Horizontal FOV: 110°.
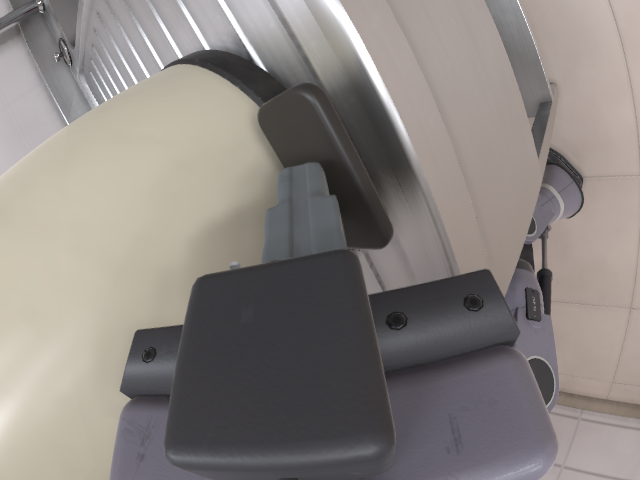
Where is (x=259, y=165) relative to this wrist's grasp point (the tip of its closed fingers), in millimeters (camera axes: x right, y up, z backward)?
(-27, 17, -23)

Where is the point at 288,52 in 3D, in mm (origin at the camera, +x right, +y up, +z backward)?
(-19, 114, -180)

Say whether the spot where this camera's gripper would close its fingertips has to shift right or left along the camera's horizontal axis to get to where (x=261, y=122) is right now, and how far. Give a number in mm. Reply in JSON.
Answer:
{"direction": "left", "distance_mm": 24}

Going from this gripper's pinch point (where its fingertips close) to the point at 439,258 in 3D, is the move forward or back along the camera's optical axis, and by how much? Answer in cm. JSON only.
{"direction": "forward", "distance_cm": 4.7}

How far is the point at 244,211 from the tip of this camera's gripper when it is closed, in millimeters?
38

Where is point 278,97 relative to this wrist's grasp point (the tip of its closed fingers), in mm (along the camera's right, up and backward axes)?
(-13, 44, 9)

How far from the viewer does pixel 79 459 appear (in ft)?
0.368

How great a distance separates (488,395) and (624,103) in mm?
1059

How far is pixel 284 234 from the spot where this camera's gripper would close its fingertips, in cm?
5.0

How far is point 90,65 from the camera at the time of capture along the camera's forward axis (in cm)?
41.0

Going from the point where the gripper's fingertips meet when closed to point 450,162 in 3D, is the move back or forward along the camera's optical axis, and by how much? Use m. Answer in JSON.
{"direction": "forward", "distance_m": 0.038}

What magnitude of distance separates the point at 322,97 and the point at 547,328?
600 millimetres

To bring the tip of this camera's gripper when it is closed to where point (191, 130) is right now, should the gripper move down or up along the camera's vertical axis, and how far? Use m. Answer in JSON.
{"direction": "up", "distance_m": 0.035}

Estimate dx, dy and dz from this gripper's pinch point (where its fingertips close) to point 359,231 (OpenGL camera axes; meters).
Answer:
(0.028, -0.020, -0.019)

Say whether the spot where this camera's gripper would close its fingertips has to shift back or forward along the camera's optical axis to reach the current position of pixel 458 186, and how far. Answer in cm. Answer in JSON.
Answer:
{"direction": "forward", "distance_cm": 4.5}

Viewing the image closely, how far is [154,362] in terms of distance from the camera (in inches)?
2.80

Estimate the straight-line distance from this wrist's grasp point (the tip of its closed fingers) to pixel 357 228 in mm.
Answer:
37

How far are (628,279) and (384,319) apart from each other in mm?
1402

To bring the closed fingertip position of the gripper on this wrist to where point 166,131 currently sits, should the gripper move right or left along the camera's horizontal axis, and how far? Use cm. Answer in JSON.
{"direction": "left", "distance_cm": 7.6}

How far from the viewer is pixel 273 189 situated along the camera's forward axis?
0.184 metres
